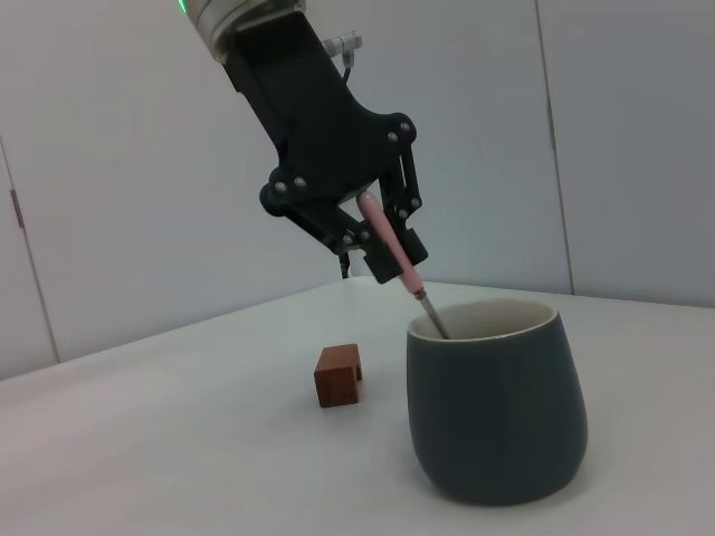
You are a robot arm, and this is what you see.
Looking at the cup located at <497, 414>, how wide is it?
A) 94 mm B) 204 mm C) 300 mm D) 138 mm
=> A
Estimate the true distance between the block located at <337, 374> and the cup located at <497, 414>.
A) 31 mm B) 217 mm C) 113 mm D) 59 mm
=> B
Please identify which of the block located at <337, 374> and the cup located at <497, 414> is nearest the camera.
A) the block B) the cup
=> B
